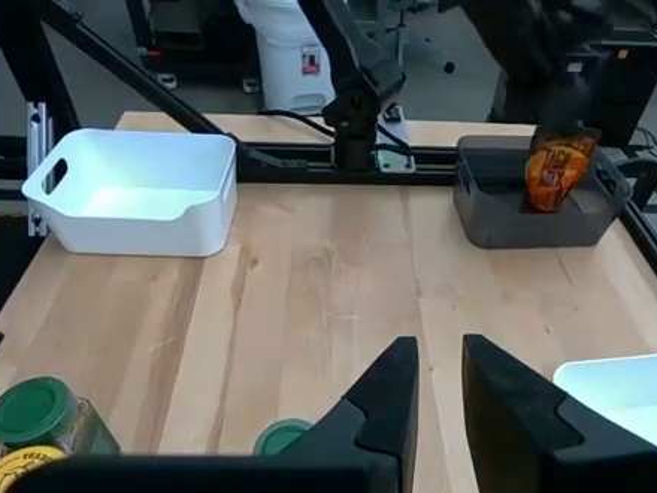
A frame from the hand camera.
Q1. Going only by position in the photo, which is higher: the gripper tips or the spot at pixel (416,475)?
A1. the gripper tips

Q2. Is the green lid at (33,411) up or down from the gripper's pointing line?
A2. down

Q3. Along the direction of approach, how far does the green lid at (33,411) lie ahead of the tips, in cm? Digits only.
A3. 14.8

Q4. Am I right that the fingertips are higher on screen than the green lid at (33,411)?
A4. yes

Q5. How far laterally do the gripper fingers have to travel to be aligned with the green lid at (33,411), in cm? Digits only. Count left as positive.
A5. 22.8

